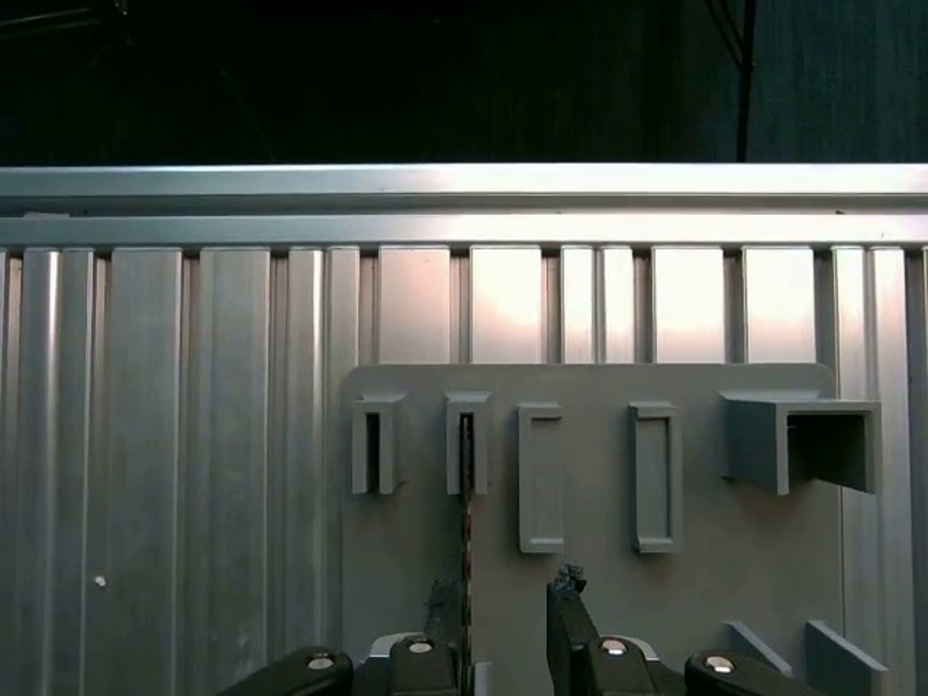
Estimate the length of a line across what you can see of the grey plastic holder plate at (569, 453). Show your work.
Actual span ~ 21.0 cm
Edges: (342, 530), (838, 530)
Span in the image = 838 - 342 = 496 px
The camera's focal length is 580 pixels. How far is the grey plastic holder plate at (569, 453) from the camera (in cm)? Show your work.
Depth = focal length * actual span / span in the image = 580 * 21.0 / 496 = 24.6 cm
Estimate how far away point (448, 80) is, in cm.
109.0
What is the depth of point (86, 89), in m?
1.094
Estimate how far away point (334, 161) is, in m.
1.088
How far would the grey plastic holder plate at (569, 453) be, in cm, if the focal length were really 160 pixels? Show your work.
Depth = focal length * actual span / span in the image = 160 * 21.0 / 496 = 6.8 cm
